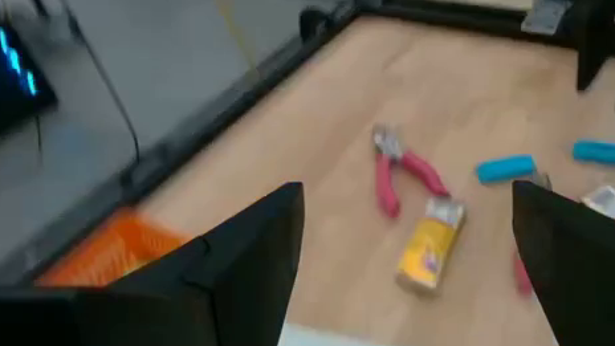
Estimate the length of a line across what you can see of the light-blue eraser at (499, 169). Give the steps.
Physical size ≈ 5.9 cm
Opposite edges: (478, 174), (533, 162)
Apparent size = sqrt((533 - 478)^2 + (174 - 162)^2) = 56 px
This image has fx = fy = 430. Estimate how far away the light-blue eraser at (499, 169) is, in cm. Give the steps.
Depth = focal length * physical size / apparent size = 430 * 5.9 / 56 = 45.3 cm
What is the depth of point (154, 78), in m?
2.362
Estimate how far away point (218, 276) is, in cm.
6.2
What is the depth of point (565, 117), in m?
0.509
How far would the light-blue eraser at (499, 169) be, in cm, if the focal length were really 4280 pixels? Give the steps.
Depth = focal length * physical size / apparent size = 4280 * 5.9 / 56 = 450.9 cm
